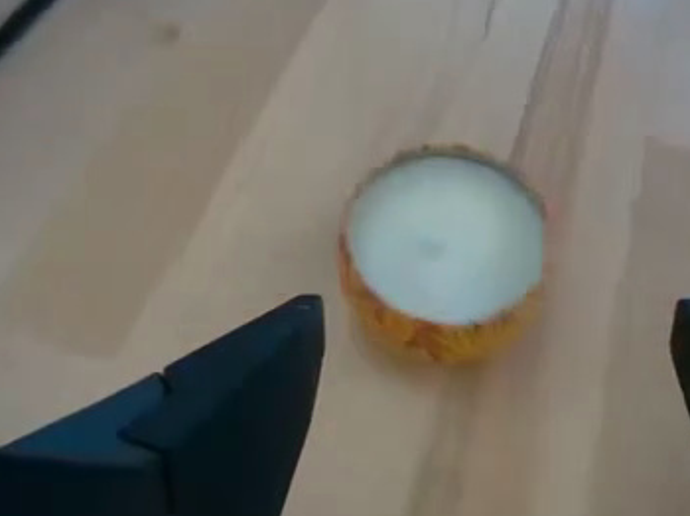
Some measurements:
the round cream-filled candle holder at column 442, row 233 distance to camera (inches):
7.1
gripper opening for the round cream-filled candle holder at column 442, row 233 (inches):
2.3
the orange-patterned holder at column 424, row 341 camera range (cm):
16.9
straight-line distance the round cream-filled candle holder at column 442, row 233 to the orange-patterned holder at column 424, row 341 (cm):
3.1
